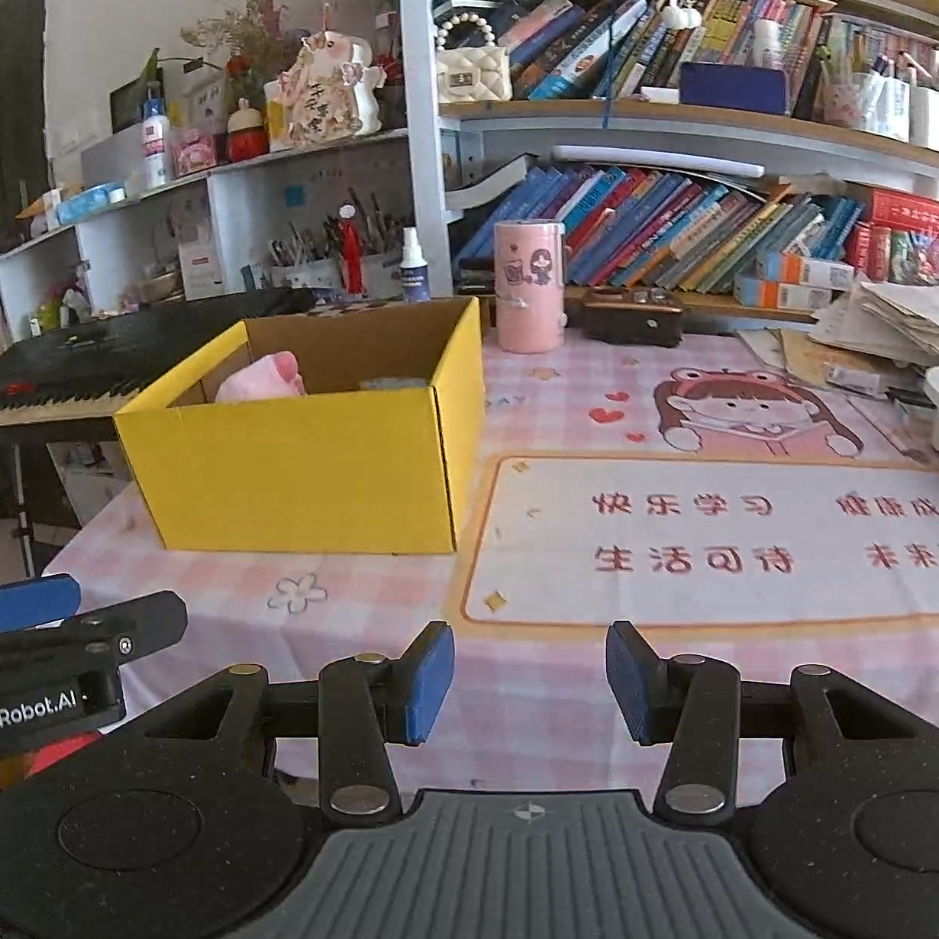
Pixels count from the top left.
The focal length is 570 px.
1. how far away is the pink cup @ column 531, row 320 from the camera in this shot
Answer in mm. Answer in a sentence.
Along the camera's viewing axis, the pink cup @ column 531, row 320 is 661 mm out.
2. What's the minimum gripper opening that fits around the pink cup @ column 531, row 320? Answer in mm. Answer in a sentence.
The physical width of the pink cup @ column 531, row 320 comes out to 81 mm.
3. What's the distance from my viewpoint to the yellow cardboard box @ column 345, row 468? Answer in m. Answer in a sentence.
From where the picture was taken, the yellow cardboard box @ column 345, row 468 is about 0.332 m away.
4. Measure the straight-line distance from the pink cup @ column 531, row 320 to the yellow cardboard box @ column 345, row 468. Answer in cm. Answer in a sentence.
Taking depth into account, the pink cup @ column 531, row 320 and the yellow cardboard box @ column 345, row 468 are 40.0 cm apart.
